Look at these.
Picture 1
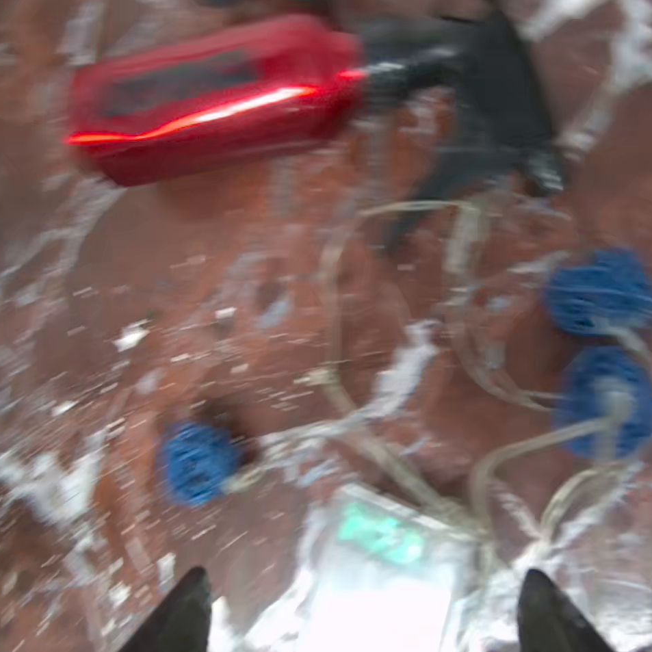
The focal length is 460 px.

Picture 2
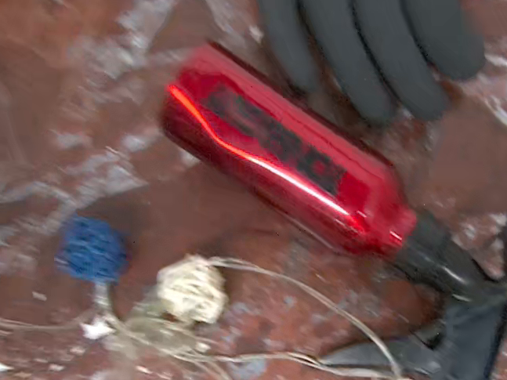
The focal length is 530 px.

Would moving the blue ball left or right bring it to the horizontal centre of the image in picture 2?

right

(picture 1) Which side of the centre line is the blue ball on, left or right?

left

